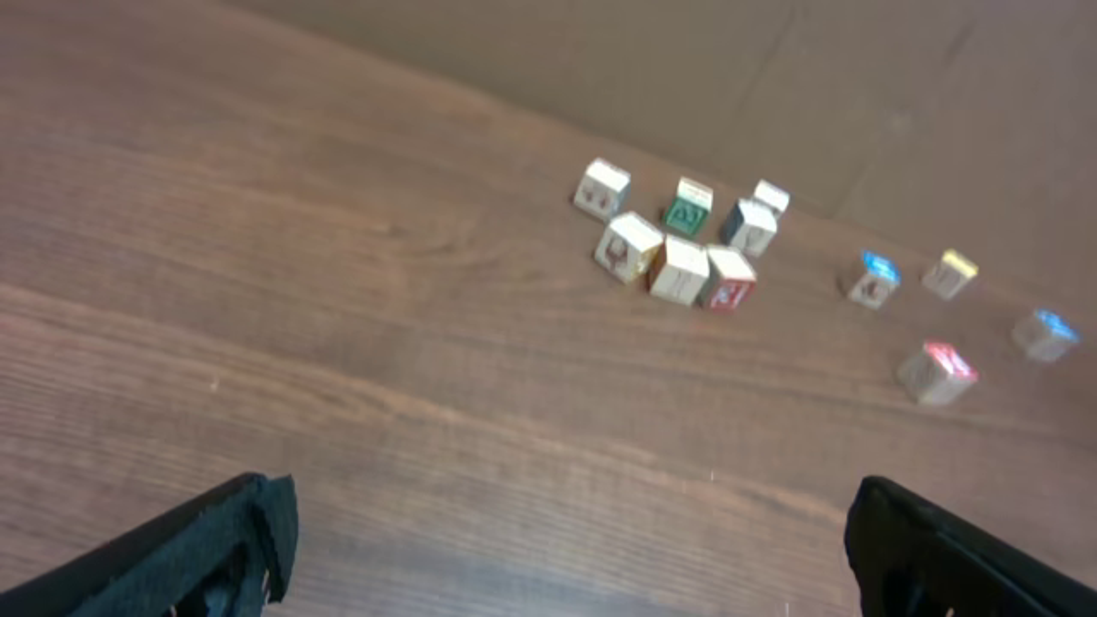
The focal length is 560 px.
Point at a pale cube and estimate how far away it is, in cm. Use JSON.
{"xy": [604, 185], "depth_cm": 40.8}
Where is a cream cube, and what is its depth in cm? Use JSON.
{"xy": [629, 242], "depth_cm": 35.8}
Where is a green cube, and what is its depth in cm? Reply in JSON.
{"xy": [688, 213], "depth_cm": 44.2}
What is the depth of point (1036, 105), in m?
0.51
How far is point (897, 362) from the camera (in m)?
0.42
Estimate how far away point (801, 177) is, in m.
0.57
